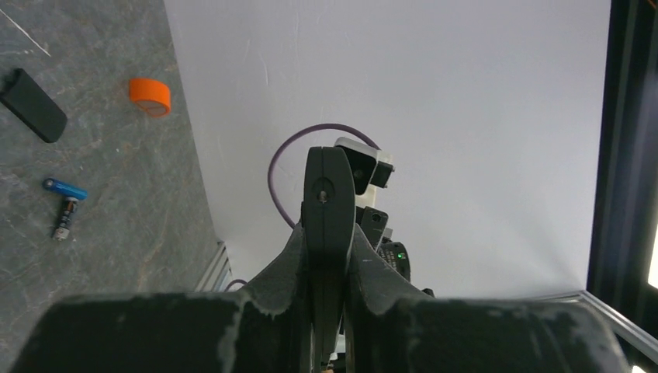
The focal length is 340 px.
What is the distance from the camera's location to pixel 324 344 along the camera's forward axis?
0.109 meters

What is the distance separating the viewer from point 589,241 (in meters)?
0.869

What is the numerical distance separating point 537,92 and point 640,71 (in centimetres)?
181.5

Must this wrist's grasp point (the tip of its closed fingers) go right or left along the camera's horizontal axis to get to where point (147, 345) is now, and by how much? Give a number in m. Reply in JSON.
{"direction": "left", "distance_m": 0.016}

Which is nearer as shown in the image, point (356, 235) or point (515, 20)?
point (356, 235)

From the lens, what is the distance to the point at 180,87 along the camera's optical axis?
2.129ft

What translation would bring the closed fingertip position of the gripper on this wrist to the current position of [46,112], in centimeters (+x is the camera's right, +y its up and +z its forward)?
(-26.0, 8.7, 15.3)

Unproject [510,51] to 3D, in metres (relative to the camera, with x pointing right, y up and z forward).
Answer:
(0.382, 0.294, 0.719)

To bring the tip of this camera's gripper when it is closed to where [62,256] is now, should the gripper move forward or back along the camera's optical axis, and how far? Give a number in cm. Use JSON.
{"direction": "forward", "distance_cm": 15.8}

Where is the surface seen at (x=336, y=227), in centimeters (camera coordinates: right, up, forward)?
(0.1, -1.1, 9.2)

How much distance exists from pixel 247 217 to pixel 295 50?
383 mm

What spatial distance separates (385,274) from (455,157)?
748 mm

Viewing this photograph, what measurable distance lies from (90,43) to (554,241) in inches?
40.19

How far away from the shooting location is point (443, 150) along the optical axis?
77.4 cm

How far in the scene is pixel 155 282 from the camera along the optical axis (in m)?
0.465

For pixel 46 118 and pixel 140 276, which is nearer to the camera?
pixel 46 118

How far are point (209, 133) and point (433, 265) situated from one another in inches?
24.63

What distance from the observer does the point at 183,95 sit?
66.3 centimetres

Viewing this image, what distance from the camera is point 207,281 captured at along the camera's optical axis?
25.92 inches

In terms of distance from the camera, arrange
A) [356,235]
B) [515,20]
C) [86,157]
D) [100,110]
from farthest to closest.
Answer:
[515,20] → [100,110] → [86,157] → [356,235]

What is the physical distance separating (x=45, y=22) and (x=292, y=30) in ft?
1.450

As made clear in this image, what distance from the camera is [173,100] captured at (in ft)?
1.989

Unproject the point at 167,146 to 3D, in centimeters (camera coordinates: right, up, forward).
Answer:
(-27.9, 6.9, 55.8)

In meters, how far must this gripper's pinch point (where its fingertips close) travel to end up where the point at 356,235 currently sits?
0.028

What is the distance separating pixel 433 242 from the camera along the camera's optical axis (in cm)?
83.9

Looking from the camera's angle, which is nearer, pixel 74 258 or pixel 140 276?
pixel 74 258

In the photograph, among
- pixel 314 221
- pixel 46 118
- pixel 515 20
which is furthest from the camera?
pixel 515 20
